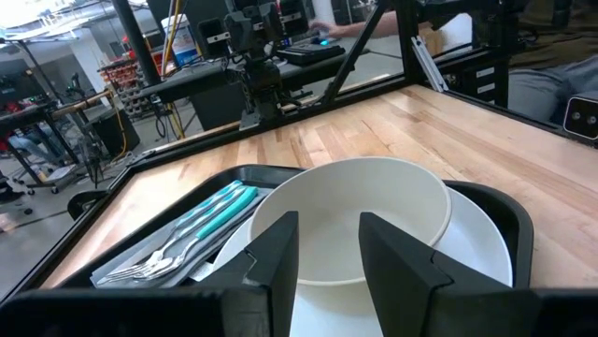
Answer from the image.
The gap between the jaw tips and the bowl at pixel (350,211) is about two hundred thirty-four millimetres.
